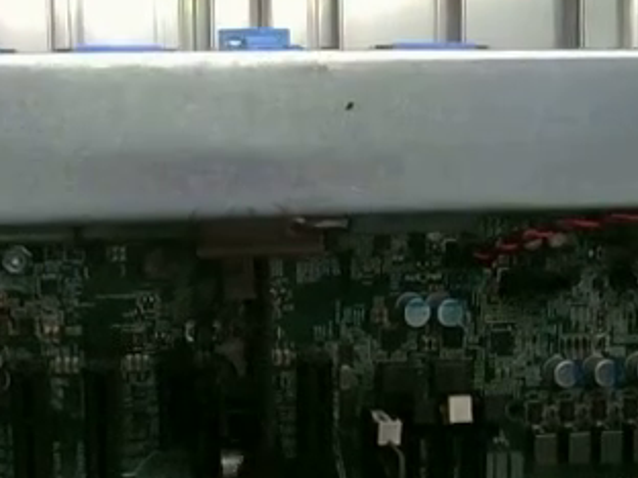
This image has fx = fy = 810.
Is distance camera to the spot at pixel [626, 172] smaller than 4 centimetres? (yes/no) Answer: no
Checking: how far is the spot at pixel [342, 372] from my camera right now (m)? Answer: ~0.242 metres
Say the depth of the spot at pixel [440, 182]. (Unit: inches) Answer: ~3.4 inches
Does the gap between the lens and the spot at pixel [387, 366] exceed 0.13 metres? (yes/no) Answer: yes
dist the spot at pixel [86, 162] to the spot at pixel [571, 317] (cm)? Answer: ~20.4 centimetres
